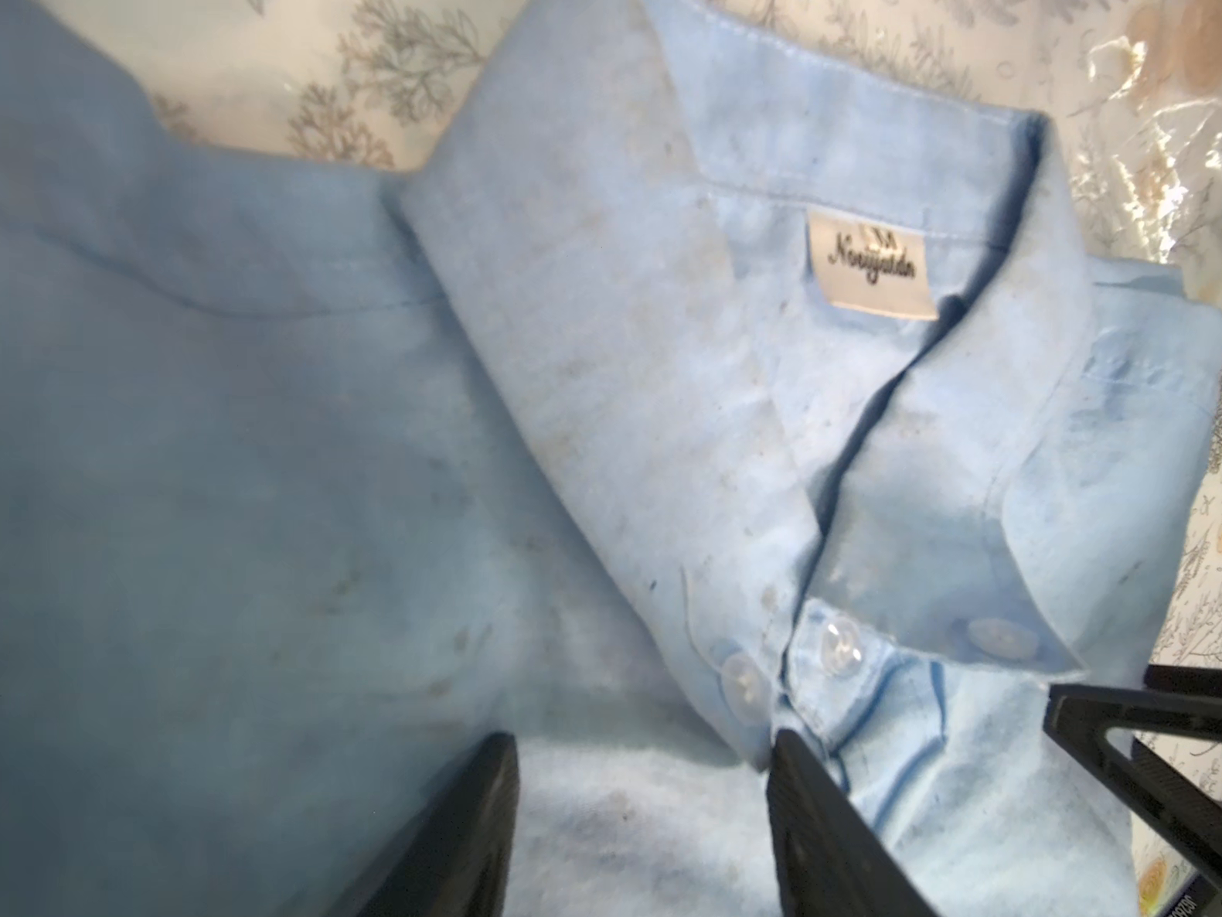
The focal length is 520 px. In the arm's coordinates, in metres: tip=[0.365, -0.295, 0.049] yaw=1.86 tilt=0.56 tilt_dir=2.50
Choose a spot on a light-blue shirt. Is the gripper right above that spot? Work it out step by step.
Light-blue shirt: at (362, 465)
Where the gripper would land: (621, 736)
Offset right in the image ≈ -0.041 m
Offset up in the image ≈ 0.051 m
Image right, in the arm's axes = (cos(yaw), sin(yaw)) = (cos(1.86), sin(1.86)) = (-0.285, 0.958)
Image up, in the arm's axes = (-sin(yaw), cos(yaw)) = (-0.958, -0.285)
Move = offset right * image right + offset up * image up = -0.041 * (-0.285, 0.958) + 0.051 * (-0.958, -0.285) = (-0.037, -0.054) m
Target = tip + move = (0.365, -0.295) + (-0.037, -0.054) = (0.328, -0.349) m
Length of the move = sqrt((-0.037)^2 + (-0.054)^2) = 0.065 m
Lined up (within 0.02 m)? 0.065 >= 0.02, so no
